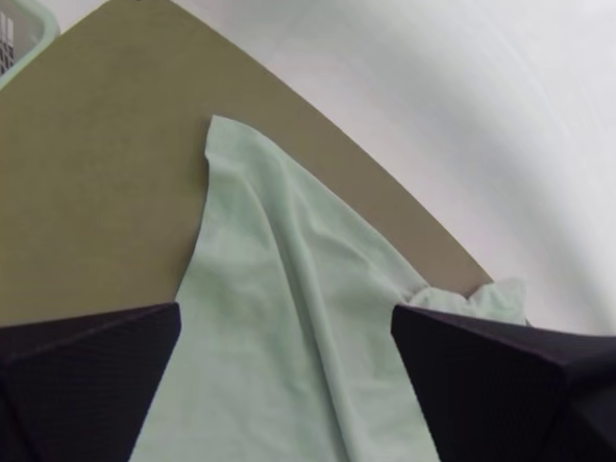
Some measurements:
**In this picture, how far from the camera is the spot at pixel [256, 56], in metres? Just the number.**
0.414

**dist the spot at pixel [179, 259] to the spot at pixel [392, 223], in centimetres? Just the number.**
25.3

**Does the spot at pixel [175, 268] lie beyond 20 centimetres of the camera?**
yes

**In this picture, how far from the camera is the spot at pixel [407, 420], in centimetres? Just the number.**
36.4

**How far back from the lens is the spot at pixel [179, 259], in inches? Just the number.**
11.4

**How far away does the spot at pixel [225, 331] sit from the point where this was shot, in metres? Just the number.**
0.294

